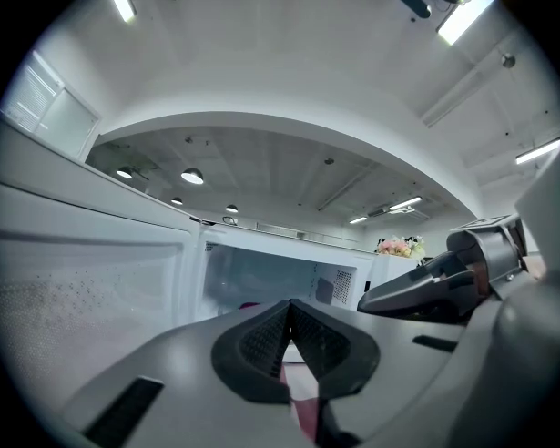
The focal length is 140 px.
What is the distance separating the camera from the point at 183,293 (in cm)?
16.4

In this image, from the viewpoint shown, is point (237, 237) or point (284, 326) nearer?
point (284, 326)

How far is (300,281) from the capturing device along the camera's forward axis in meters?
0.451

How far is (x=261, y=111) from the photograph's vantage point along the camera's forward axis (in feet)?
3.678

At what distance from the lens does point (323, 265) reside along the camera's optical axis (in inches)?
15.25

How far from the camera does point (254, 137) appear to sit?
8.463 feet

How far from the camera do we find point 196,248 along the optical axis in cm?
19.6

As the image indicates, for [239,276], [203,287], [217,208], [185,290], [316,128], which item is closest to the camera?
[185,290]

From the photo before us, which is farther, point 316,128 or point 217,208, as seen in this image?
point 217,208

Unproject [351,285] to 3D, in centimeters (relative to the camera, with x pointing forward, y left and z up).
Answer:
(23.6, -13.8, -12.0)

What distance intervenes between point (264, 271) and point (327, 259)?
0.931ft

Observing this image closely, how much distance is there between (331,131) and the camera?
1.142 meters

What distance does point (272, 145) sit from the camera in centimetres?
270.9

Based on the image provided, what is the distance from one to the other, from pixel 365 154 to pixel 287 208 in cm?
415.0

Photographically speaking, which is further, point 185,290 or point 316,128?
point 316,128

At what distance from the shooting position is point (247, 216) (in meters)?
5.224

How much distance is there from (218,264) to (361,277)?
0.352 metres

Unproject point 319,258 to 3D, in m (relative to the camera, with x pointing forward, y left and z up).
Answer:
(0.225, -0.067, -0.058)

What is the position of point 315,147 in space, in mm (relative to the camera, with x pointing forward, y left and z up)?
(2530, -703, 1560)

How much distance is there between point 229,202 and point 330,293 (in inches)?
211.54

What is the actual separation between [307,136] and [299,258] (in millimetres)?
1436

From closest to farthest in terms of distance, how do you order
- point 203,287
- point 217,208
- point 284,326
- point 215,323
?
point 215,323 → point 284,326 → point 203,287 → point 217,208

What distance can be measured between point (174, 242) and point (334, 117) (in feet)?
5.387
